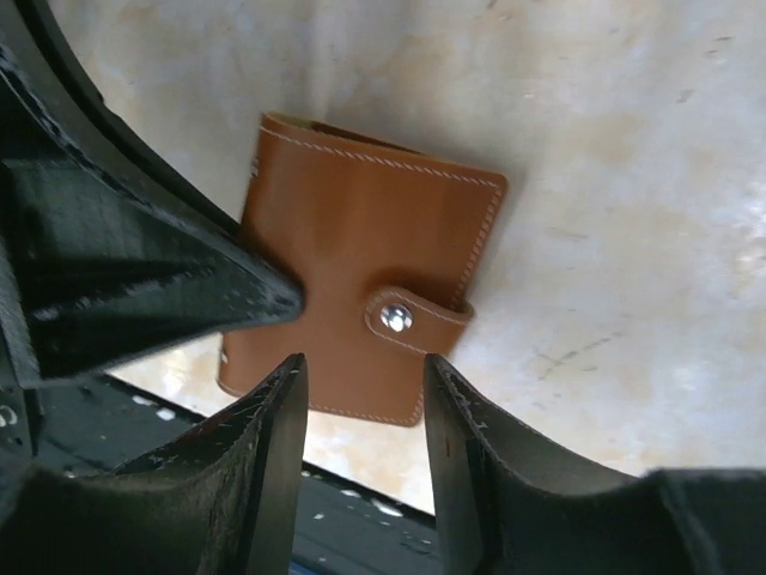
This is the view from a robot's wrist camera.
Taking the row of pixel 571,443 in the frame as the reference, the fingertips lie above it.
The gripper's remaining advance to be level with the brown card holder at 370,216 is 4 centimeters.
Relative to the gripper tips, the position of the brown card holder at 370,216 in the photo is higher.
